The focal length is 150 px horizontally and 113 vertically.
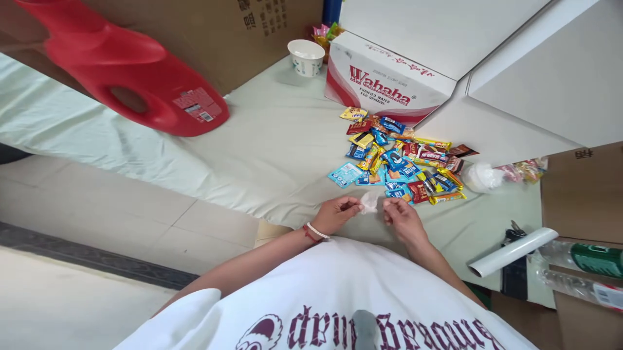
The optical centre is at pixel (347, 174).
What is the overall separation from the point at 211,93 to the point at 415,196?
61.8 centimetres

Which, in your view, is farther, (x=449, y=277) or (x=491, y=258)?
(x=491, y=258)

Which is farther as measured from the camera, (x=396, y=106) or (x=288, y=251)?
(x=396, y=106)

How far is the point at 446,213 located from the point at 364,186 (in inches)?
10.72

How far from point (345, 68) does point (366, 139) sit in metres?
0.247

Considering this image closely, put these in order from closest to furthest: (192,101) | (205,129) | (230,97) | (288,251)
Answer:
(288,251)
(192,101)
(205,129)
(230,97)

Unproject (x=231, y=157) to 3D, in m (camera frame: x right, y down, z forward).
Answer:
(-0.301, -0.060, 0.400)

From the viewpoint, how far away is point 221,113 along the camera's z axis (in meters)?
0.397

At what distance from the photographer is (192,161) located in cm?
37.2

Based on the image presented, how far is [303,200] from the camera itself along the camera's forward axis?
0.399 m

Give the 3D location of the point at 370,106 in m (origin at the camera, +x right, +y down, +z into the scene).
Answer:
(0.073, -0.296, 0.502)

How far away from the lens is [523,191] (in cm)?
58.6

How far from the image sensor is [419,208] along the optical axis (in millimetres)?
455

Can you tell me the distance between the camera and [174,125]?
33.8 centimetres

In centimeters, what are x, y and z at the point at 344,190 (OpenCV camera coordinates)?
(-0.8, 5.6, 41.7)

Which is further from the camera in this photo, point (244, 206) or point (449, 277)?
point (244, 206)

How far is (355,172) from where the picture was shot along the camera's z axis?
1.476ft

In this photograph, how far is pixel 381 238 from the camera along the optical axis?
41.4 cm

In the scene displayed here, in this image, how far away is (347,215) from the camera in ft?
1.040

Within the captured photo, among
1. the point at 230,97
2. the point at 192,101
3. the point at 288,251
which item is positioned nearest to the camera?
the point at 288,251

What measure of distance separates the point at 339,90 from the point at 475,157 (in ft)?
1.726

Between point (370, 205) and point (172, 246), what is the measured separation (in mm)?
997

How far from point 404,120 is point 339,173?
0.319 meters
